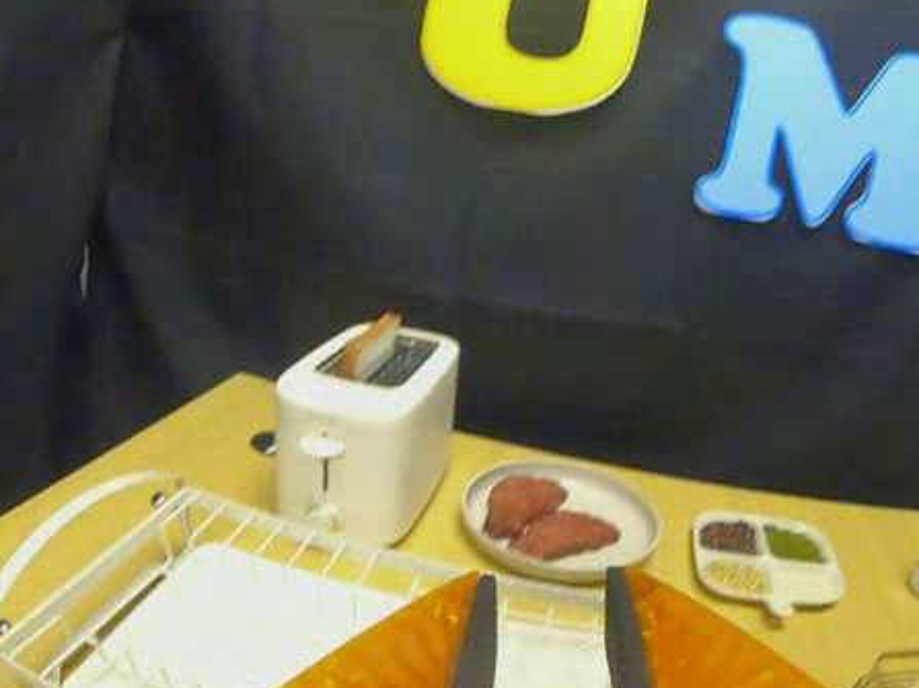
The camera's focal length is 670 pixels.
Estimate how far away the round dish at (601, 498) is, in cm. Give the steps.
Real size: about 20.3 cm
Edges: (460, 509), (658, 534)
Apparent size = sqrt((658 - 460)^2 + (534 - 509)^2) = 200 px
Depth = focal length * real size / apparent size = 670 * 20.3 / 200 = 68.0 cm
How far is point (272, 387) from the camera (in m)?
0.871
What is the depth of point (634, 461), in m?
0.925
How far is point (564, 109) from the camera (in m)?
0.845
